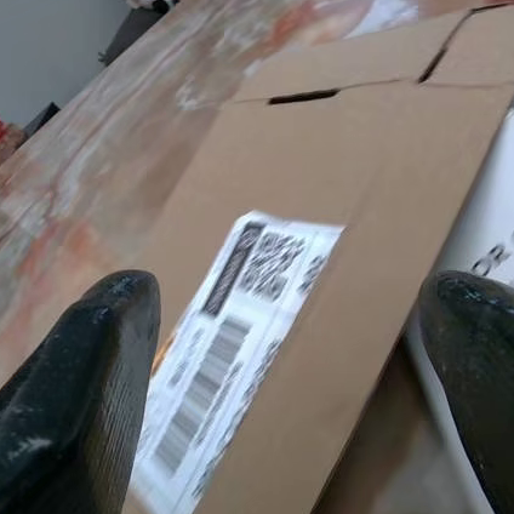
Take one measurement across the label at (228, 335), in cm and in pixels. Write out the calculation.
Actual size ≈ 10.4 cm
Opposite edges: (140, 503), (291, 219)
Size in pixels = √((291 − 140)² + (503 − 219)²) = 322 px
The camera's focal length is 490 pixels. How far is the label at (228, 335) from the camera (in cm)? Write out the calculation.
Distance from the camera = focal length × actual size / size in pixels = 490 × 10.4 / 322 = 15.8 cm
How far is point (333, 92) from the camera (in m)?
0.201
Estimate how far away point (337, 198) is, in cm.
16.0
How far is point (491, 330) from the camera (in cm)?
7.3
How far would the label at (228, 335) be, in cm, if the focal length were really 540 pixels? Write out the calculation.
Distance from the camera = focal length × actual size / size in pixels = 540 × 10.4 / 322 = 17.4 cm
